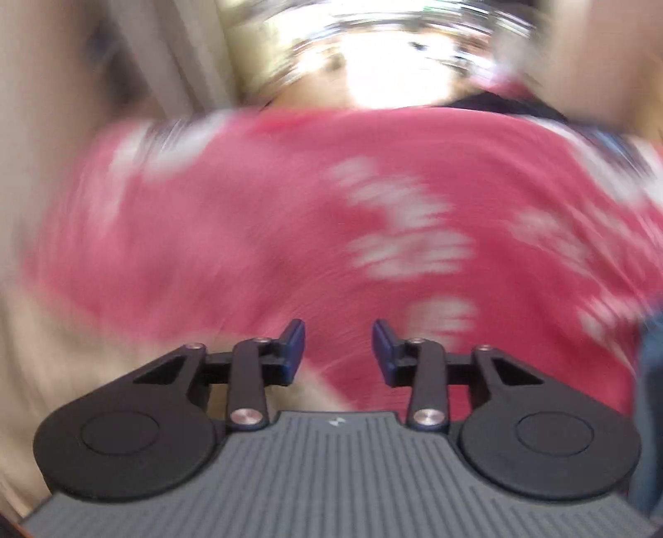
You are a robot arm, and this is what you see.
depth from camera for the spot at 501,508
About 0.03 m
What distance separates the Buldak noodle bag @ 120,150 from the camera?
This photo doesn't show any Buldak noodle bag.
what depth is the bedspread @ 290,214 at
About 0.28 m
